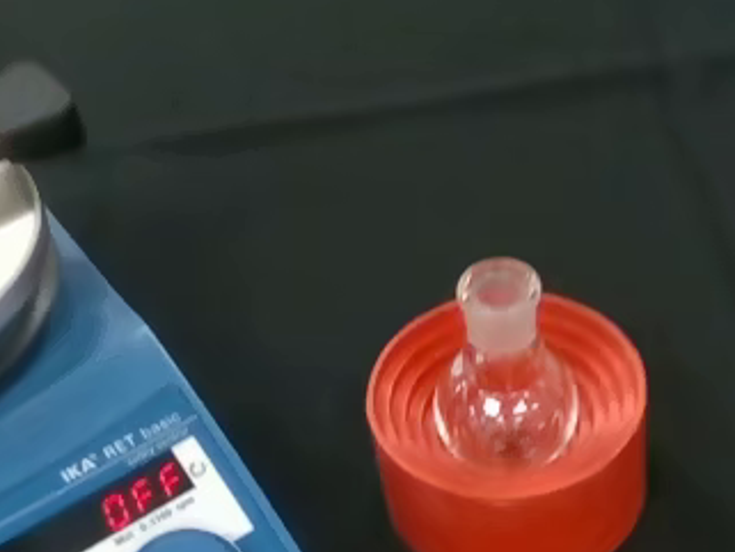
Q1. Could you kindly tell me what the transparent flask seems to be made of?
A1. The flask seems to be made of glass.

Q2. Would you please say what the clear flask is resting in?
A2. In the red ribbed stand

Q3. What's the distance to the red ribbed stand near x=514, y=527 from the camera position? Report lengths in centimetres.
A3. 44.5

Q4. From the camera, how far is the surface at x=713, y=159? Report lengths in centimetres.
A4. 61.7

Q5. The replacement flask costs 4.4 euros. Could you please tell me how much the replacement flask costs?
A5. The replacement flask costs 4.4 euros.

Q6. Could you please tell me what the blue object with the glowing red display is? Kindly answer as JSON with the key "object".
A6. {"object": "hotplate stirrer"}

